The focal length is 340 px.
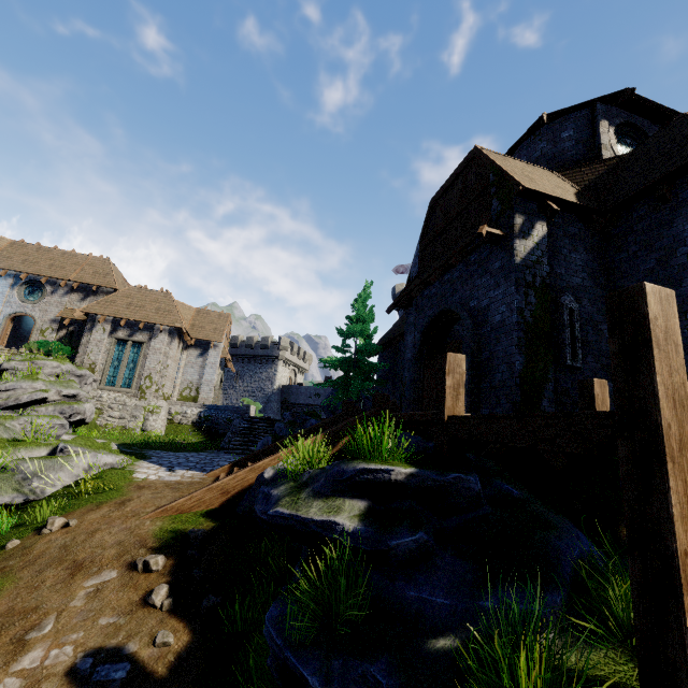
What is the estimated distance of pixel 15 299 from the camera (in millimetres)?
26250

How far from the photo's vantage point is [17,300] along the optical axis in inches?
1035

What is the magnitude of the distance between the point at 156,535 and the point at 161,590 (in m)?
1.39

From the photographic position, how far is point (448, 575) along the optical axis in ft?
11.8

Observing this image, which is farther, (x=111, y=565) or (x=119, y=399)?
(x=119, y=399)

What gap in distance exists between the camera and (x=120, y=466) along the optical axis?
9.72 m

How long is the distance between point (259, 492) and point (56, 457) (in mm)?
7013

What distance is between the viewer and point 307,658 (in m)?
3.26

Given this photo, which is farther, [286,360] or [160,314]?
[286,360]

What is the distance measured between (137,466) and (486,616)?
1028 centimetres

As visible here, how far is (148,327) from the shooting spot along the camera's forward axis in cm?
2561

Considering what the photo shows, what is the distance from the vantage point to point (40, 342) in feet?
76.8

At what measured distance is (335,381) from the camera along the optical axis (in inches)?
853

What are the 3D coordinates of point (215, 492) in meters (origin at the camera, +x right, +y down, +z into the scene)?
(-2.61, 3.03, 7.00)

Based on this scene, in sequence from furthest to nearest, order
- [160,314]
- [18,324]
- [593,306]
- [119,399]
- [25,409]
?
[18,324] > [160,314] > [119,399] > [25,409] > [593,306]

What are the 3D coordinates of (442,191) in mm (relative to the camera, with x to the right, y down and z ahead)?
(3726, -5762, 13031)

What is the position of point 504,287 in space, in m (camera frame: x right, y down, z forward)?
(4.02, -1.41, 8.61)

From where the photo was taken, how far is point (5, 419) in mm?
10734

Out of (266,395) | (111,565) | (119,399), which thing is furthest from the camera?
(266,395)

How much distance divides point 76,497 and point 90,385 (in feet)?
62.7

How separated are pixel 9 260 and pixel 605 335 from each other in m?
38.0

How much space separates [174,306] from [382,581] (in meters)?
27.5

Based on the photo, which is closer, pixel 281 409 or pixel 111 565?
pixel 111 565
